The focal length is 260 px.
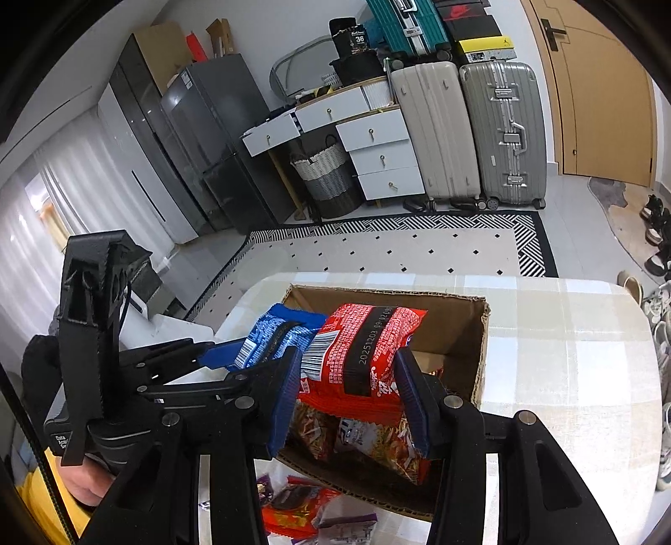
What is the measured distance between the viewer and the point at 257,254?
1996 mm

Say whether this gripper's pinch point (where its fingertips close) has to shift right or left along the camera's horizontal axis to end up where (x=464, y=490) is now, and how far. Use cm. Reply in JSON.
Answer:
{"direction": "right", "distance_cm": 2.7}

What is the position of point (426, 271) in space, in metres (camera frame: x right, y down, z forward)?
(0.347, -0.087, 1.101)

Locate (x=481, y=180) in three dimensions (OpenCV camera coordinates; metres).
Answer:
(0.765, -0.633, 1.234)

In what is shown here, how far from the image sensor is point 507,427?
0.215ft

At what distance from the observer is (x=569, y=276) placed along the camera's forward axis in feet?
2.49

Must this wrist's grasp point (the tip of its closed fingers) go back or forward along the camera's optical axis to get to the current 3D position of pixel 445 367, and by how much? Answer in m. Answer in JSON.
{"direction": "forward", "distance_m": 0.131}

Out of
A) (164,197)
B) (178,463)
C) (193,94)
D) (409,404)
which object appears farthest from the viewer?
(164,197)

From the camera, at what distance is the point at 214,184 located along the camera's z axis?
213.3cm

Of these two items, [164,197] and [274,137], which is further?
[164,197]

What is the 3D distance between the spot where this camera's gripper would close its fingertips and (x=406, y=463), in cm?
9.1

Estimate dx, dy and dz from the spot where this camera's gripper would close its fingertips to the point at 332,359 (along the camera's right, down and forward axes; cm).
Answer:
(-0.9, -0.1, 0.2)

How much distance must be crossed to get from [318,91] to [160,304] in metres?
1.90

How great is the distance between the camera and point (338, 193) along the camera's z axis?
178.5 cm

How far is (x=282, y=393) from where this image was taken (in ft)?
0.28

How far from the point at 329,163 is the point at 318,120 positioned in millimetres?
334

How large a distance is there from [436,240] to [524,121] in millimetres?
816

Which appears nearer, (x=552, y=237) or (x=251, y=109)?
(x=552, y=237)

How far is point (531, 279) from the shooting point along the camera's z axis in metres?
0.31

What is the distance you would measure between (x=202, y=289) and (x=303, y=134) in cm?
151.9

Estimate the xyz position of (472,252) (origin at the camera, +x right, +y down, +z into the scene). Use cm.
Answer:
(56.9, -17.5, 106.9)

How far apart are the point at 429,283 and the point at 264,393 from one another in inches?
13.41

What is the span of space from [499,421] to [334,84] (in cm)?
186.9

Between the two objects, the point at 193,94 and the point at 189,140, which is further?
the point at 189,140

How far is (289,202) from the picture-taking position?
2.23 metres

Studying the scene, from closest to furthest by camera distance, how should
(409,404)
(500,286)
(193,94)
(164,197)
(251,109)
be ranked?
(409,404)
(500,286)
(193,94)
(251,109)
(164,197)

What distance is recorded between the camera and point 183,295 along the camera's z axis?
213.5cm
